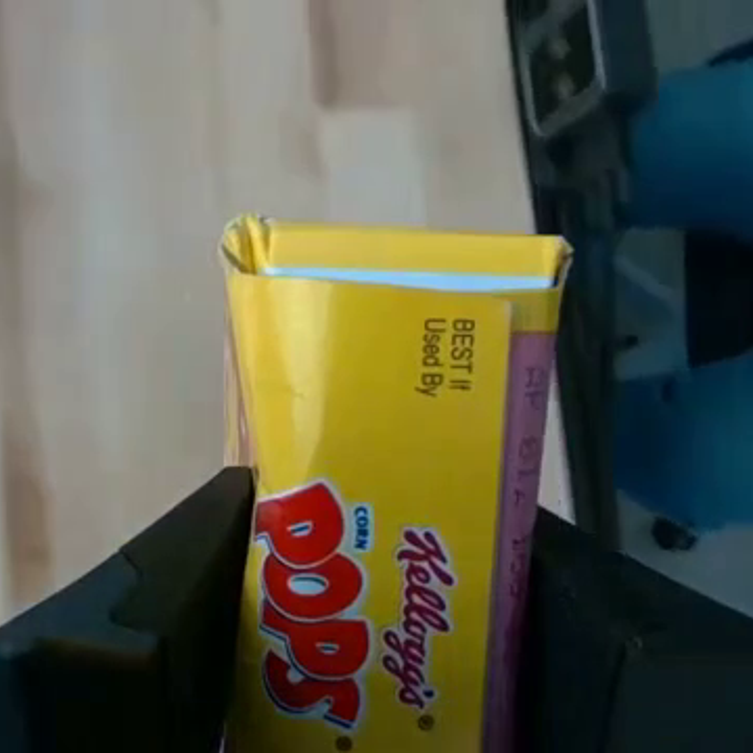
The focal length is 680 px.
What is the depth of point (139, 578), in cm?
6.8
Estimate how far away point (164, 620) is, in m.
0.06
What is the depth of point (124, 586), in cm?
6.6
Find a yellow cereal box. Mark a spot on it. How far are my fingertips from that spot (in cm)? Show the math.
Where the fingertips would meet: at (358, 501), depth ≈ 11.0 cm
Yellow cereal box: at (396, 321), depth ≈ 6.3 cm
Ahead = object depth - fingertip depth = 6.3 - 11.0 = -4.7 cm
Right of the fingertips ≈ -0.1 cm
Down from the fingertips ≈ -2.5 cm
Straight-line distance = √(ahead² + right² + down²) = √((-4.7)² + (-0.1)² + (-2.5)²) = 5.3 cm
